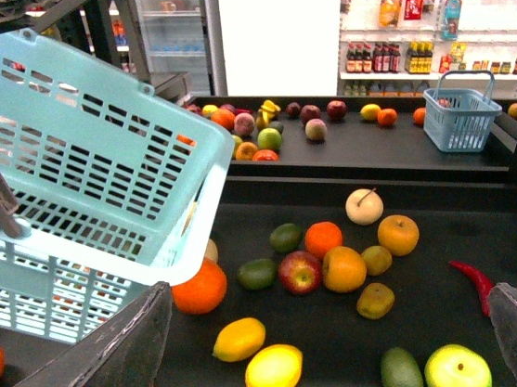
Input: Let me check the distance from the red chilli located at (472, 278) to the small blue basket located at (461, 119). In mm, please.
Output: 740
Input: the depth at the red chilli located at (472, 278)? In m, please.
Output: 0.732
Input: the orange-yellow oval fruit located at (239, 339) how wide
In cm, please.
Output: 5.8
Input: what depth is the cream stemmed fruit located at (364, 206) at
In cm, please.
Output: 88.2
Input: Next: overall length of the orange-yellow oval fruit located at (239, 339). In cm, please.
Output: 8.8
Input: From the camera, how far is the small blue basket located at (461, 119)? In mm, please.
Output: 1272
